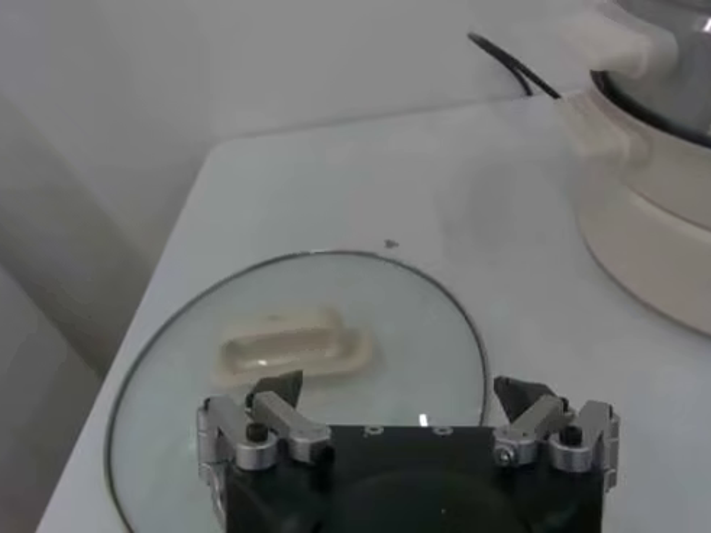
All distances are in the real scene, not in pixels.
1. I'm wondering how far the spot at (423,406) is from the spot at (38,503). A rough figure will do. Write numbers in words.
Sixty-two centimetres.
2. I'm wondering how far the spot at (425,283) is from the spot at (708,58). A rough figure will do. Write numbers in words.
Twenty-five centimetres.
3. I'm wondering how far the spot at (61,41) is from the spot at (406,94). A rough figure will do. Write numbers in words.
Forty-three centimetres.
4. Which object has the greater depth, the spot at (333,148) or the spot at (708,58)?
The spot at (333,148).
5. Guess how far the spot at (61,41) is from the lens. A rough figure will do. Write numbers in words.
Fifty-nine centimetres.
6. Tell me if the spot at (406,94) is nearer to the camera than 100 centimetres.
Yes.
7. quick q: the spot at (425,283) farther from cam than the spot at (423,406)?
Yes.
